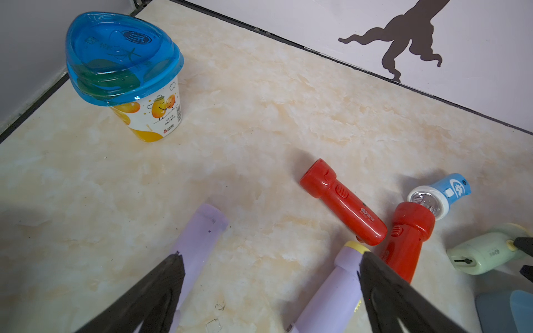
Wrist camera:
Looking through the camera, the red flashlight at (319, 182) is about 24 cm away.
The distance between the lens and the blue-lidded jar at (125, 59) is 17 cm.
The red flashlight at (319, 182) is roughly 3 cm across.
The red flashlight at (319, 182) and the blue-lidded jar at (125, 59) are 23 cm apart.
